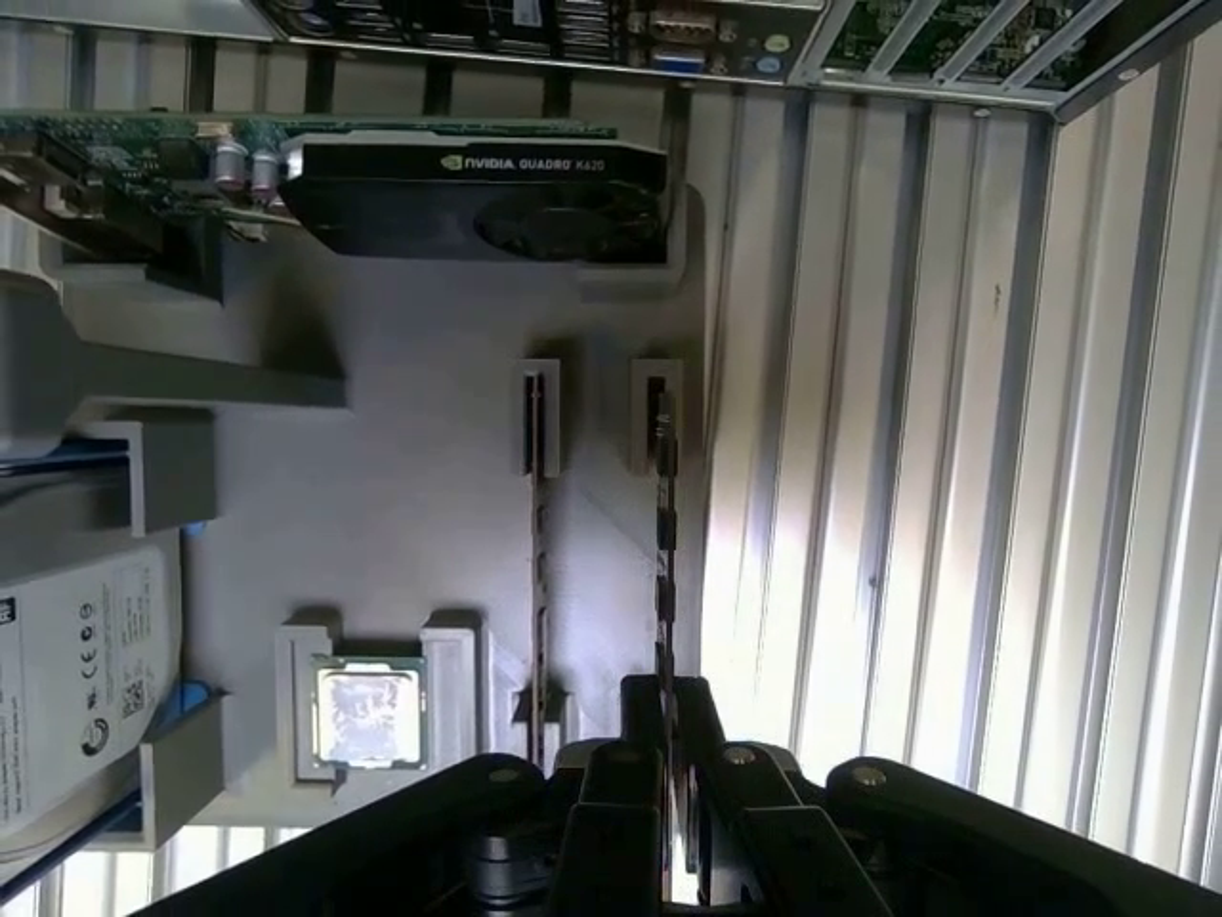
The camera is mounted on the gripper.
The width across the square silver processor chip located at [367, 698] works out to 1.4 in.
